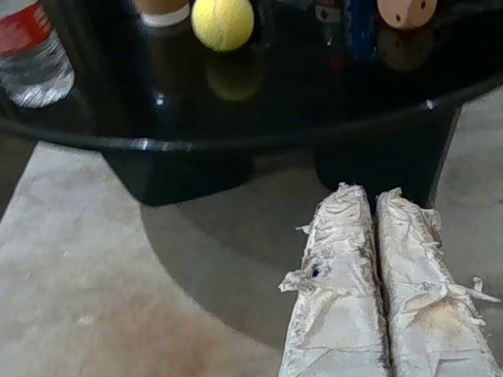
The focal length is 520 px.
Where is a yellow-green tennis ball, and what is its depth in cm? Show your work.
Location: (224, 14)
Edge pixels: (191, 18), (254, 18)
Size in the image = 254 − 191 = 63 px
Actual size ≈ 6.7 cm
Distance from the camera = focal length × actual size / size in the image = 520 × 6.7 / 63 = 55.3 cm
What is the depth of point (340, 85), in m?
0.54
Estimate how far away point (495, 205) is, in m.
1.00
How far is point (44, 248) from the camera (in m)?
1.01
